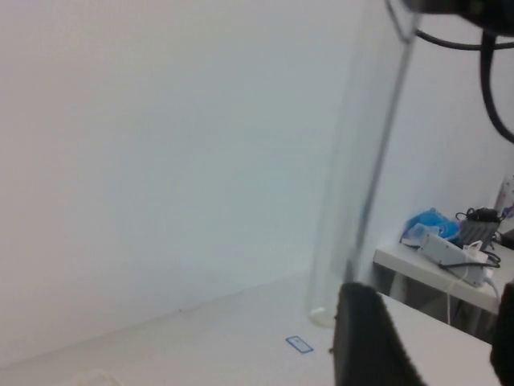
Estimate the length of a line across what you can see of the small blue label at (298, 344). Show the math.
True span ≈ 3.1 cm
Edges: (289, 336), (308, 352)
Span in pixels = √((308 − 289)² + (352 − 336)²) = 25 px
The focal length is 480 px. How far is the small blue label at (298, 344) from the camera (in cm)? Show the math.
Distance = focal length × true span ÷ span in pixels = 480 × 3.1 ÷ 25 = 59.5 cm
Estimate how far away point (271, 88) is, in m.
0.617
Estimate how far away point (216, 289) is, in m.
0.648
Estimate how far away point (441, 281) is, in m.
0.906
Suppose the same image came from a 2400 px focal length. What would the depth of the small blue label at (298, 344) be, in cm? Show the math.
Distance = focal length × true span ÷ span in pixels = 2400 × 3.1 ÷ 25 = 297.6 cm
